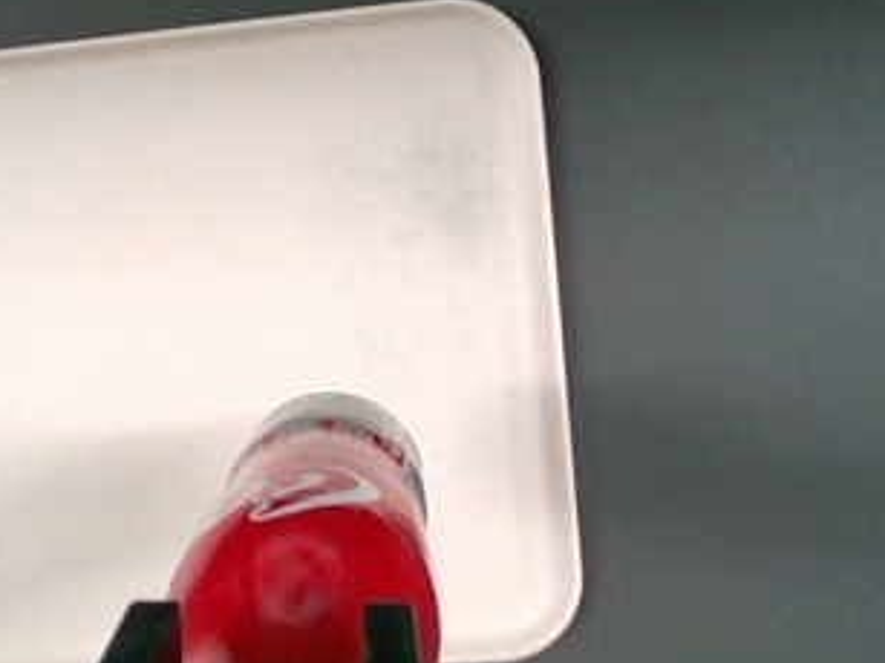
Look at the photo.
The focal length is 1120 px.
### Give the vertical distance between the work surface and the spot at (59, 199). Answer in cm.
0.0

